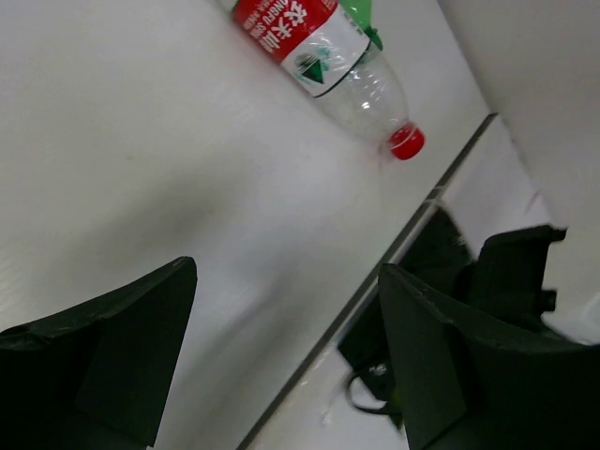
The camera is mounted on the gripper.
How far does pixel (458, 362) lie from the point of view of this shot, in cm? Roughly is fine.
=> about 7 cm
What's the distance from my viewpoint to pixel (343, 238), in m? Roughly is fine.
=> about 0.33 m
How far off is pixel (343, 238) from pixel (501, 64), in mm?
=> about 329 mm
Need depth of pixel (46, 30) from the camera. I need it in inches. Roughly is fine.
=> about 8 in
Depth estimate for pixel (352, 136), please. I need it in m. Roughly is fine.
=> about 0.34 m
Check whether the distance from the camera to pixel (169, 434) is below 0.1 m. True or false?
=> false
